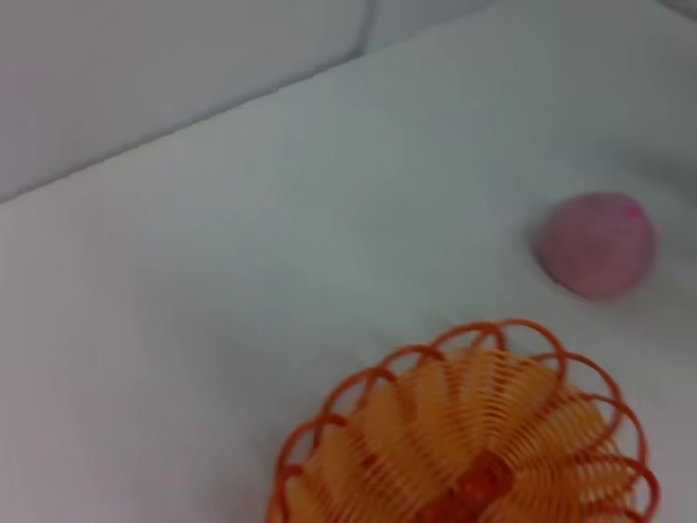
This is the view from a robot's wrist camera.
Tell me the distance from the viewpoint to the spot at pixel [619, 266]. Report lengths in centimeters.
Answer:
36.6 cm
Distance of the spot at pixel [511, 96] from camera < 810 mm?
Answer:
yes
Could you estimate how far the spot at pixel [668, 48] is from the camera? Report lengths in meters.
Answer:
0.648 m
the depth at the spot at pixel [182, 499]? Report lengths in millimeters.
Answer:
268 mm
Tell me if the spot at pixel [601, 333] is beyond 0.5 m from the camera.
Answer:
no
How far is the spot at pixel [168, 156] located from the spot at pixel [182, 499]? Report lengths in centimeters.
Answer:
21.4 cm
